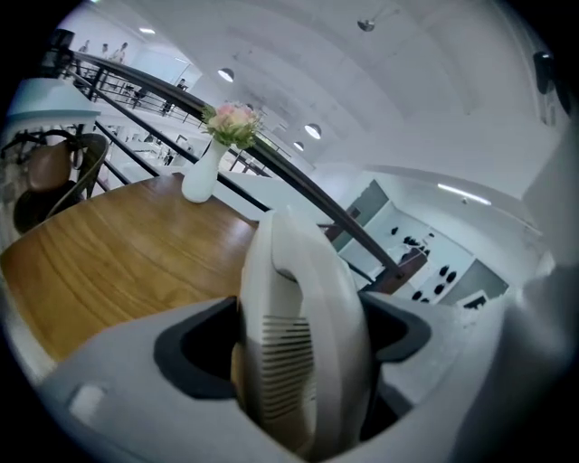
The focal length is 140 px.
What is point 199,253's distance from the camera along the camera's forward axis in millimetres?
407

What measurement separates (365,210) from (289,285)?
5.53 m

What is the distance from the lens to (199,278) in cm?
34.3

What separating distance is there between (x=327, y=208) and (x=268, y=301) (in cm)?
87.9

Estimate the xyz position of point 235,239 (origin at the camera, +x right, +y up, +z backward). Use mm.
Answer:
(-266, -37, -605)

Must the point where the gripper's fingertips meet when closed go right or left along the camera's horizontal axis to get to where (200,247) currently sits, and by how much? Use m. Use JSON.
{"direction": "left", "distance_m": 0.337}

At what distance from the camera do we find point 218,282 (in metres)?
0.38

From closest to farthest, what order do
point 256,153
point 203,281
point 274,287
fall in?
point 274,287 → point 203,281 → point 256,153

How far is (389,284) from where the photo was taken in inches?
60.30

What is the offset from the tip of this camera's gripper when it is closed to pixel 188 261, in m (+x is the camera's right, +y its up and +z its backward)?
(-0.328, -0.041, -0.244)

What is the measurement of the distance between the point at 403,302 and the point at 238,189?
3.134ft

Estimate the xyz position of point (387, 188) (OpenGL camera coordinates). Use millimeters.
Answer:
(3504, 1586, -4359)

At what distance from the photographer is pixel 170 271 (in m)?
0.29

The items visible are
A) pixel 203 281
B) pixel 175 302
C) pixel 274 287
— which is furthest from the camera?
pixel 203 281

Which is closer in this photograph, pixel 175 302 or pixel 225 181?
pixel 175 302

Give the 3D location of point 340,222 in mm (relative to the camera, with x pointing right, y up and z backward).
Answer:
(351, 68, -977)

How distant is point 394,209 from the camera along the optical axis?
195.07 inches

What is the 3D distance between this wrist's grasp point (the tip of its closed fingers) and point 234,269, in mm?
427

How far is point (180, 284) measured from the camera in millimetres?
287

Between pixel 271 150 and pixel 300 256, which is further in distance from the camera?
pixel 271 150

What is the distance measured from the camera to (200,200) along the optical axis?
1.849 feet

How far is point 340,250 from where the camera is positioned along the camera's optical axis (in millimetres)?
5694

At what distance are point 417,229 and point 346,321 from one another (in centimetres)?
572.6

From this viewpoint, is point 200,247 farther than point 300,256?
Yes

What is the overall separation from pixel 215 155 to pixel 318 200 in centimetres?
64.0

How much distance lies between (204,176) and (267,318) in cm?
61.9

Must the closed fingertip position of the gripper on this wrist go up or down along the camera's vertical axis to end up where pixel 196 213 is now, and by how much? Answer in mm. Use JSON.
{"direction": "up", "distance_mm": 132}
